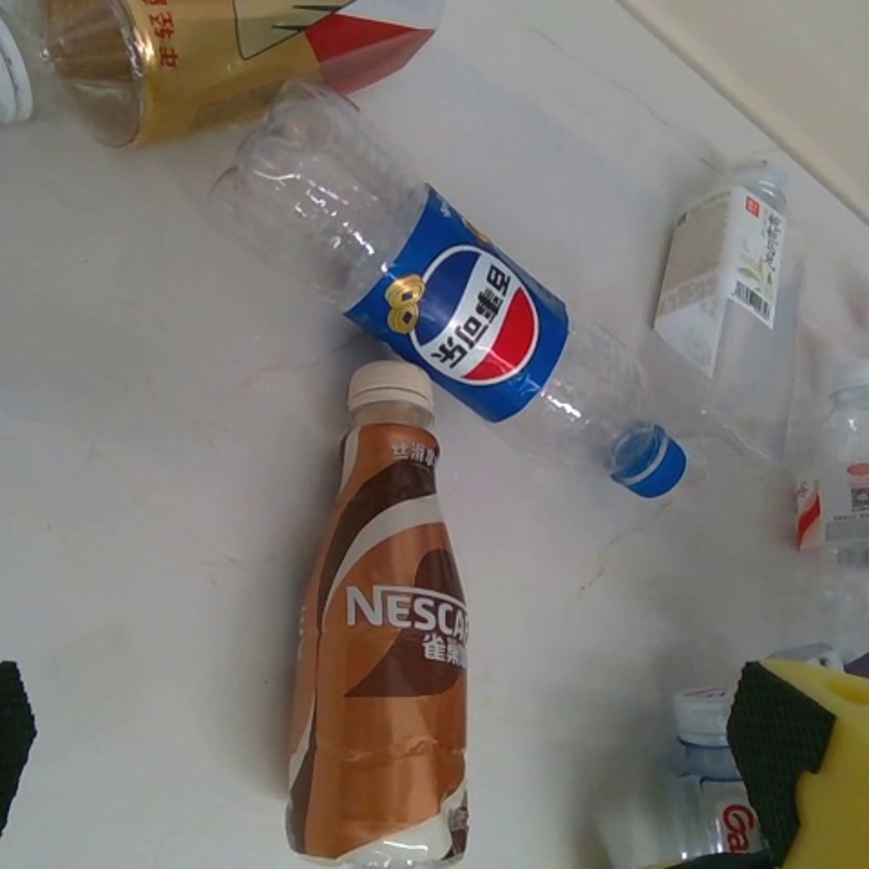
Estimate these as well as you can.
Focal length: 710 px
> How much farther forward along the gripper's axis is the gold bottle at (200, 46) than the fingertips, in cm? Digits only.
17.7
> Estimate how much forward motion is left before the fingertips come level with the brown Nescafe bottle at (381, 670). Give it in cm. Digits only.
8.6
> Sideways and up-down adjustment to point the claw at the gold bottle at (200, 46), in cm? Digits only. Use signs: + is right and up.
[-5.3, +8.5]
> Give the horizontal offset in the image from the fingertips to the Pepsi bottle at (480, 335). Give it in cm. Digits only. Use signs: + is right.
+4.0
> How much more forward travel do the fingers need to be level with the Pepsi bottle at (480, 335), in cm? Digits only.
18.1
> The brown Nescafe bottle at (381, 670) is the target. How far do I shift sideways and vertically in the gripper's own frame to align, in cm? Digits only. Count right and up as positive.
[+0.3, -7.9]
